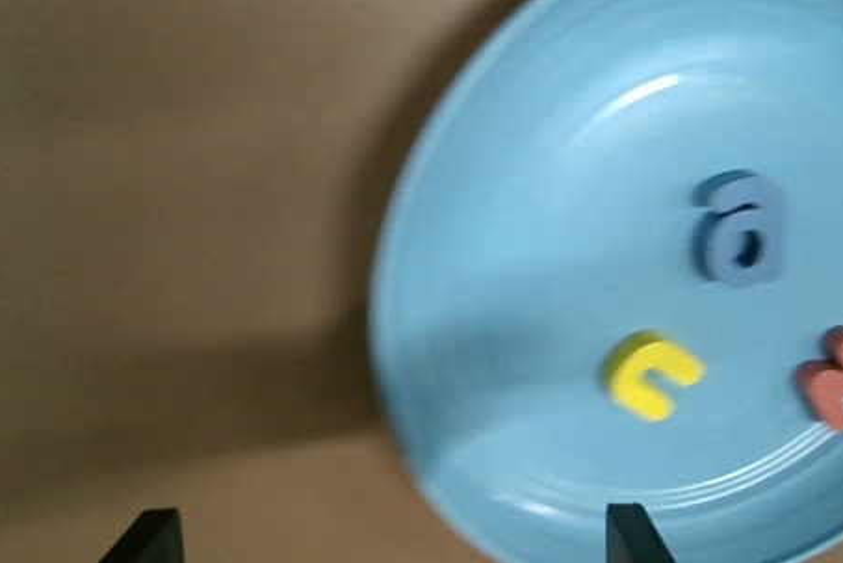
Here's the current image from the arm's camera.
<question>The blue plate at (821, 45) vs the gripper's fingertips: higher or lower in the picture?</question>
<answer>higher</answer>
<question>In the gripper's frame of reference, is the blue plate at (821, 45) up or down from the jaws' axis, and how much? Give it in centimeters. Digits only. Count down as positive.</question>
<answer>-11.2</answer>
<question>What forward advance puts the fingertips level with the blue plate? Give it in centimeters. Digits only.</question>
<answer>4.0</answer>
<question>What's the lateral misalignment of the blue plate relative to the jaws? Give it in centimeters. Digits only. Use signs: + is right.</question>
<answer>11.3</answer>
